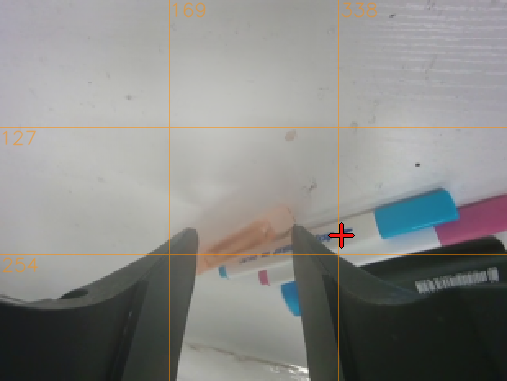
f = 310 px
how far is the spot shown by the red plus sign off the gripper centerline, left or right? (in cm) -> Right by 4.4 cm.
